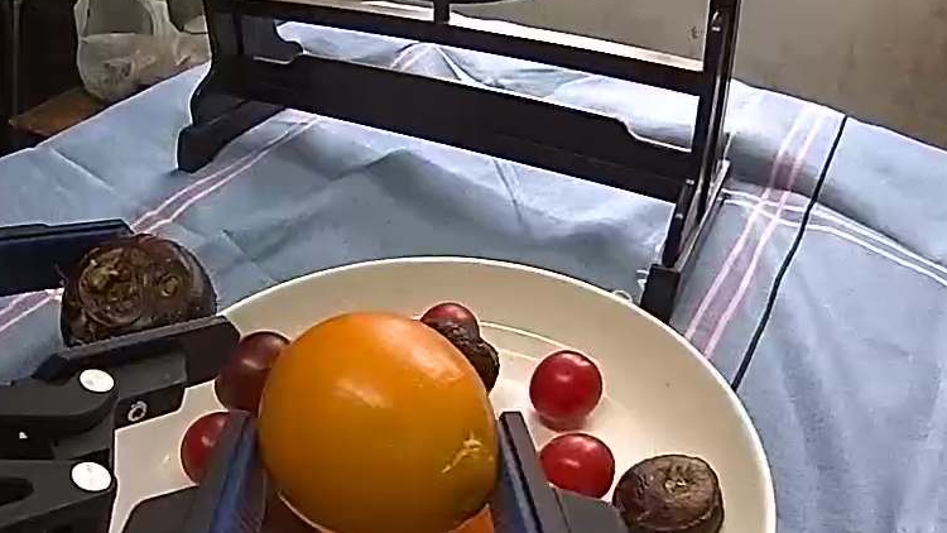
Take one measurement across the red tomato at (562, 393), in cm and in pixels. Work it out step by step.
True size ~ 3.3 cm
Endpoints: (547, 425), (582, 354)
Size in pixels = sqrt((582 - 547)**2 + (425 - 354)**2) = 79 px
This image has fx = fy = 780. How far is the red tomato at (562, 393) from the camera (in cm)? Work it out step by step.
Depth = focal length * true size / size in pixels = 780 * 3.3 / 79 = 32.6 cm
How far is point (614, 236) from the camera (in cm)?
44.4
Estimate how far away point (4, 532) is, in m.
0.104
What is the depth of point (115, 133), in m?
0.579
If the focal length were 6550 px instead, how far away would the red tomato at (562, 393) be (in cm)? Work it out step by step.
Depth = focal length * true size / size in pixels = 6550 * 3.3 / 79 = 273.6 cm
